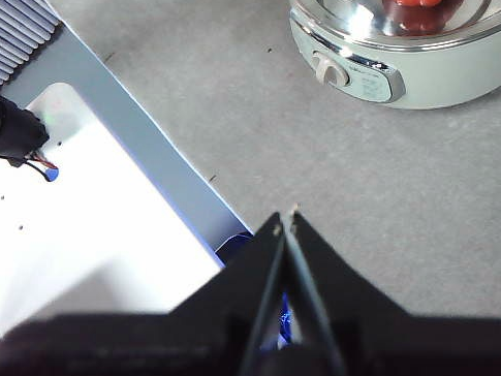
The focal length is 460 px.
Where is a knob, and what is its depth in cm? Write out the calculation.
Location: (326, 70)
Edges: (315, 64), (345, 84)
Apparent size = √((345 − 315)² + (84 − 64)²) = 36 px
Actual size ≈ 3.2 cm
Distance from the camera = focal length × actual size ÷ apparent size = 460 × 3.2 ÷ 36 = 40.9 cm
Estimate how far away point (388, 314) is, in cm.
7.8
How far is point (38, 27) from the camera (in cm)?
161.7
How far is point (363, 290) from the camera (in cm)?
8.7
